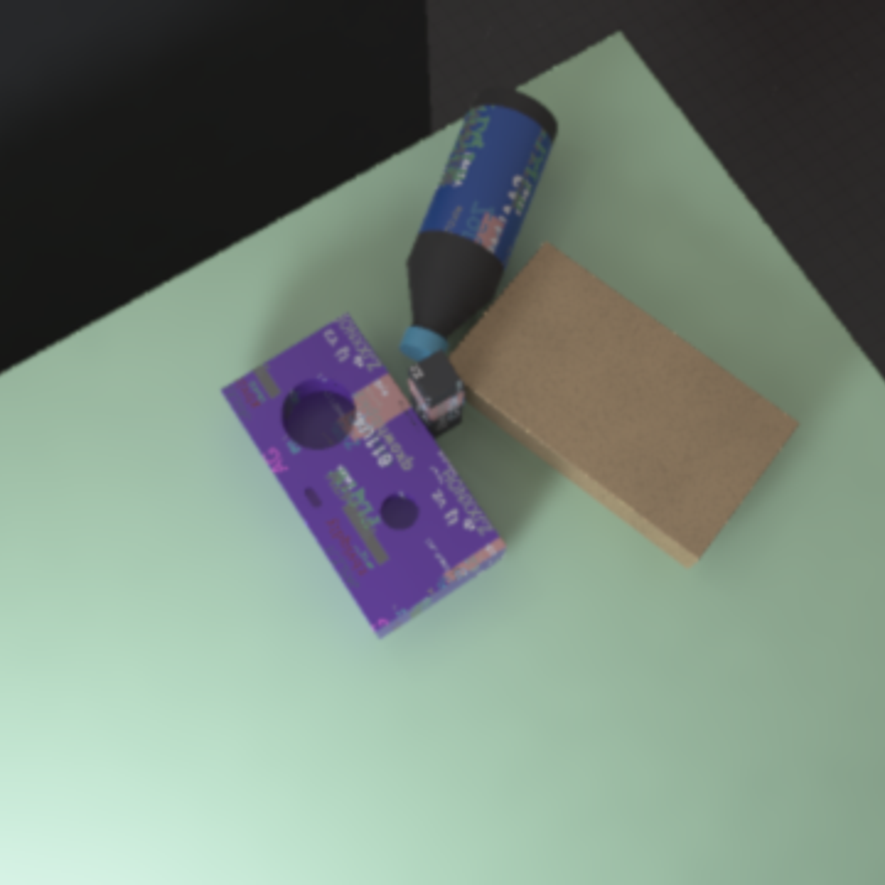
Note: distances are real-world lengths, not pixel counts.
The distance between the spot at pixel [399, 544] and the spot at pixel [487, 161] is 26.1 centimeters.
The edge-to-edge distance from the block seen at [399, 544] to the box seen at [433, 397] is 0.5 centimeters.
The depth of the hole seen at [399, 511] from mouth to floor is 1.3 centimeters.
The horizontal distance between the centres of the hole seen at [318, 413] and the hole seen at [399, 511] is 8.3 centimeters.
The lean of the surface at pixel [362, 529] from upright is 90 deg.
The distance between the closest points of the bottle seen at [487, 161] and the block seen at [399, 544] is 1.7 centimeters.
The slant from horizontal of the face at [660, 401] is 0 deg.
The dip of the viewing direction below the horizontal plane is 75 deg.
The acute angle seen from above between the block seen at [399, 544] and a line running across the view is 57 deg.
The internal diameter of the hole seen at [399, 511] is 2.4 centimeters.
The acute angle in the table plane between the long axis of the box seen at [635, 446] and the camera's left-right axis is 39 deg.
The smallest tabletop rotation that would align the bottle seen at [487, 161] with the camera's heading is 23 deg.
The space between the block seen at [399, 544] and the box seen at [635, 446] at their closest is 3.2 centimeters.
